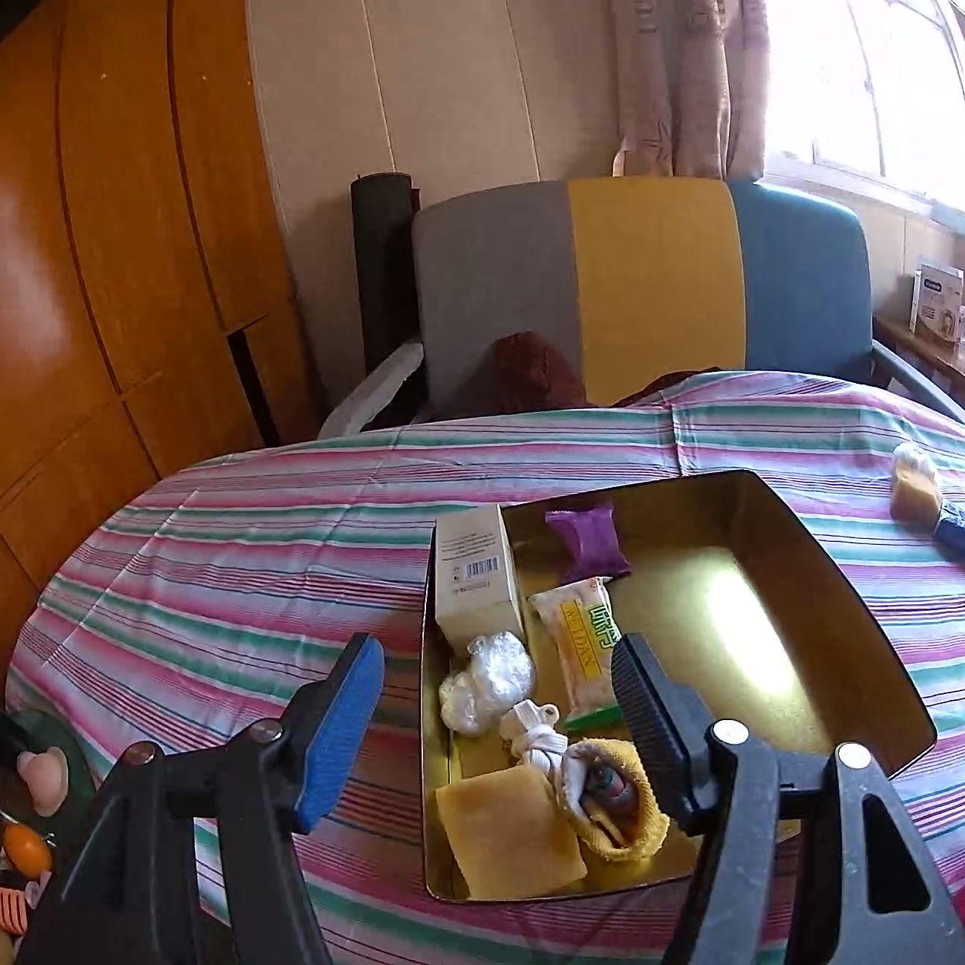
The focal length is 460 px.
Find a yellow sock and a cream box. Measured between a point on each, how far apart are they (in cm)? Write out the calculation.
Yellow sock: at (614, 802), depth: about 16.3 cm
Cream box: at (473, 576), depth: about 30.3 cm
Gap across the image: about 10.6 cm
Depth gap = 30.3 - 16.3 = 14.0 cm
Distance = sqrt(gap across the image^2 + depth gap^2) = sqrt(10.6^2 + 14.0^2) = 17.6 cm
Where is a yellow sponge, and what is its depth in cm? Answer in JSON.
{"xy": [506, 832], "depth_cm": 17.5}
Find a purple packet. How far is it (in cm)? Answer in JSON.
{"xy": [588, 546], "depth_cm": 33.7}
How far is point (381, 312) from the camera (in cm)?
109.8
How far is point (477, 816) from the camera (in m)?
0.183
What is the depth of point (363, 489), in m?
0.528
